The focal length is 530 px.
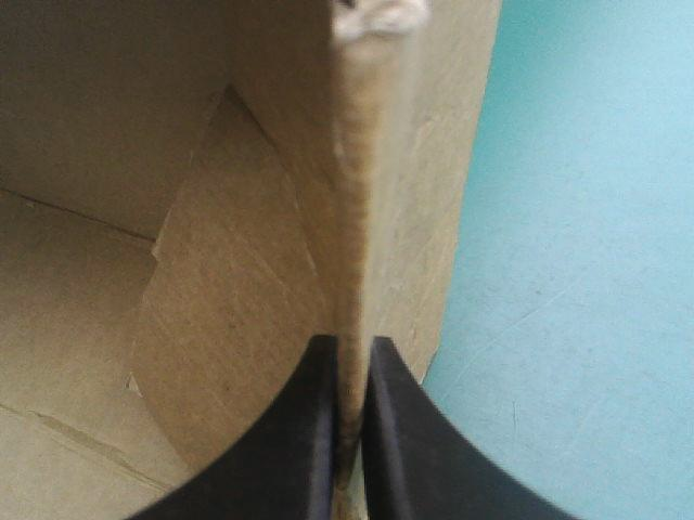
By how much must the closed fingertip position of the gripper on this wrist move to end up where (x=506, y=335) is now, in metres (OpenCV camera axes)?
(0.067, 0.011, 0.107)

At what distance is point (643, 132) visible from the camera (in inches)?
10.58

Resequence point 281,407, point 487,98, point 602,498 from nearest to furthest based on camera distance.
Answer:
point 281,407, point 602,498, point 487,98

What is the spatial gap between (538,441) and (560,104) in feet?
0.562

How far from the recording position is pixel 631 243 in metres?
0.242

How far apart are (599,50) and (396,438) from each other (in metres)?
0.287

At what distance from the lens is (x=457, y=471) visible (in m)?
0.070

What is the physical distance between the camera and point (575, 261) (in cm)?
24.2

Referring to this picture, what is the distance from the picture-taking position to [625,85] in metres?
0.284

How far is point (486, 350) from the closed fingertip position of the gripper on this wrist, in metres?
0.121

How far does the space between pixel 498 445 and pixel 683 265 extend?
0.372 ft

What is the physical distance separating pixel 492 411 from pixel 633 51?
0.212m

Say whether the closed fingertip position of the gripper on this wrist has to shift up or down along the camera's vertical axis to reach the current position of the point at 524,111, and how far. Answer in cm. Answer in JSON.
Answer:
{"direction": "up", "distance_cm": 9.8}

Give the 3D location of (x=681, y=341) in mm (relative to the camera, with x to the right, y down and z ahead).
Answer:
(136, 43, 219)

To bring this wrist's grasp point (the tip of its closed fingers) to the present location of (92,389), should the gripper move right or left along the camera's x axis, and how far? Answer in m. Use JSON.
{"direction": "left", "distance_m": 0.105}

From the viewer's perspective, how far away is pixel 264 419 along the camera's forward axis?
8.4cm

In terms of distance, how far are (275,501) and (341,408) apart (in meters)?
0.041

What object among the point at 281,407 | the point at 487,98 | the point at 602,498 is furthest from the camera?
the point at 487,98

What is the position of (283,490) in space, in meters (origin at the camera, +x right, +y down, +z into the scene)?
(-0.007, 0.031, 0.065)

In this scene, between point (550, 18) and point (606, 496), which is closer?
point (606, 496)

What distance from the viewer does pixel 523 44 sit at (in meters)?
0.306

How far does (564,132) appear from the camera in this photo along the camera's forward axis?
0.903ft

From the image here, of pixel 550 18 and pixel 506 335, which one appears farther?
pixel 550 18

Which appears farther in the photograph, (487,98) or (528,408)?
(487,98)

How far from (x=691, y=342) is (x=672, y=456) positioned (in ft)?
0.153

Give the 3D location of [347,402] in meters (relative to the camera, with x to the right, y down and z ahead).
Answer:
(0.000, 0.032, 0.101)

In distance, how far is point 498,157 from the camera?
27.4 centimetres
